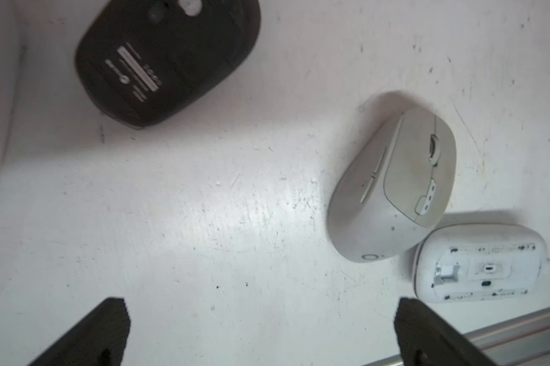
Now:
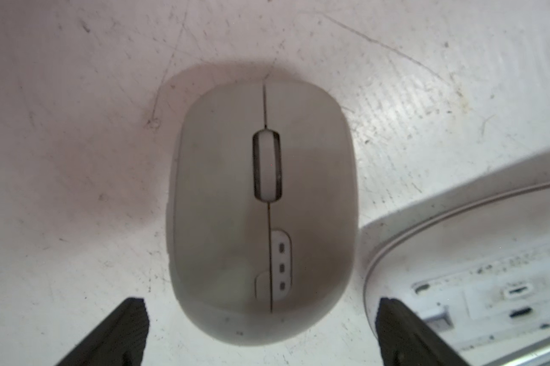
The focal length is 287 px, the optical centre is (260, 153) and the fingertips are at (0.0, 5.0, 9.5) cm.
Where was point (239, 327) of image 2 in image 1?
[395, 223]
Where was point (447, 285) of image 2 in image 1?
[464, 252]
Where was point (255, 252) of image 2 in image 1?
[423, 184]
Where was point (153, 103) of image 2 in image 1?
[366, 99]
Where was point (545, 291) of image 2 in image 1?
[499, 273]
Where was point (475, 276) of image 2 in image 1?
[477, 252]
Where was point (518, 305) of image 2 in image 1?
[487, 278]
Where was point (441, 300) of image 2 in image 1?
[459, 261]
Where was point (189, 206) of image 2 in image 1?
[400, 152]
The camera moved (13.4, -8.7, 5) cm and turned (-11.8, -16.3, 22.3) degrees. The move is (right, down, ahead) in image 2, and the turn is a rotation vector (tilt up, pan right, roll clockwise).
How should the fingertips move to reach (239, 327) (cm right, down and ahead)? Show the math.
In image 1: (395, 223)
Lens distortion: small
Without the rotation = (395, 223) rotated by (11.8, 16.3, -22.3) degrees = (519, 87)
Parallax in x = 519 - 239 = 280 px
Pixels from centre = 519 - 260 = 259 px
Depth = (focal length * move right - pixels from centre * move ahead) / parallax = (287 * 13.4 - 259 * 5) / 280 = (3845.8 - 1295) / 280 = 2550.8 / 280 = 9.1 cm
Right of the camera: about -0.7 cm
Down from the camera: about 5.2 cm
From the fingertips = (right, down, depth) - fingertips = (-0.7, 5.2, 9.1) - (0.0, 5.0, 9.5) = (-0.7, 0.2, -0.4) cm
Between the fingers? yes
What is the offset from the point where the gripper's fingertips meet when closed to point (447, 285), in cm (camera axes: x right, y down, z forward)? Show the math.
In image 1: (464, 252)
Lens distortion: small
Without the rotation = (464, 252) rotated by (11.8, 16.3, -22.3) degrees = (634, 85)
Parallax in y = 85 - 285 = -200 px
Pixels from centre = 85 - 153 = -68 px
Depth = (focal length * move down - pixels from centre * move ahead) / parallax = (287 * (-8.7) - (-68) * 5) / (-200) = (-2496.9 - (-340)) / (-200) = -2156.9 / (-200) = 10.8 cm
Right of the camera: about 7.0 cm
Down from the camera: about 4.6 cm
From the fingertips = (right, down, depth) - fingertips = (7.0, 4.6, 10.8) - (0.0, 5.0, 9.5) = (7.0, -0.4, 1.3) cm
Between the fingers? no
